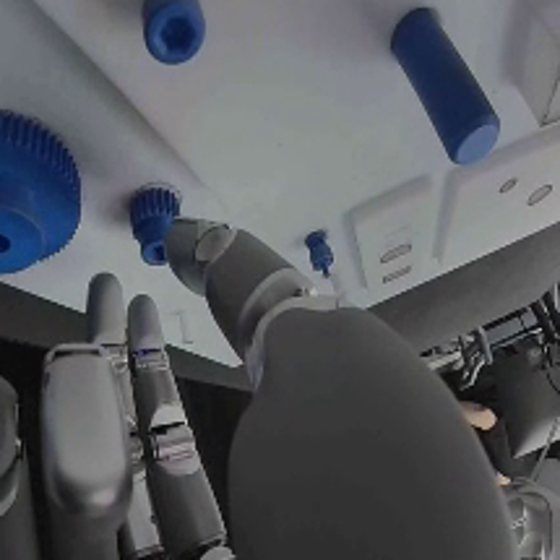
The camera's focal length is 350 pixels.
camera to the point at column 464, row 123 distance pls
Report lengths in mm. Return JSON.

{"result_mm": 83}

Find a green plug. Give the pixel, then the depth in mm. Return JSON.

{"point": null, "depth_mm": null}

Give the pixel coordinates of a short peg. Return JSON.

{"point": [170, 16]}

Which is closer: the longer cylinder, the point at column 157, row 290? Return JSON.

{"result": "longer cylinder"}

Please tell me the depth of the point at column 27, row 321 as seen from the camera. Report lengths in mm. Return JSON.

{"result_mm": 174}

